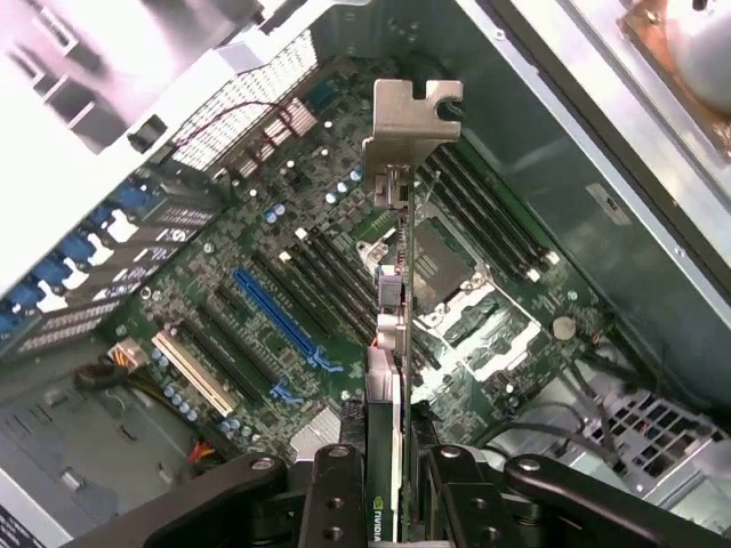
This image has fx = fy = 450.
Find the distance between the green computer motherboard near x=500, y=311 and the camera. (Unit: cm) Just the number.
36.8
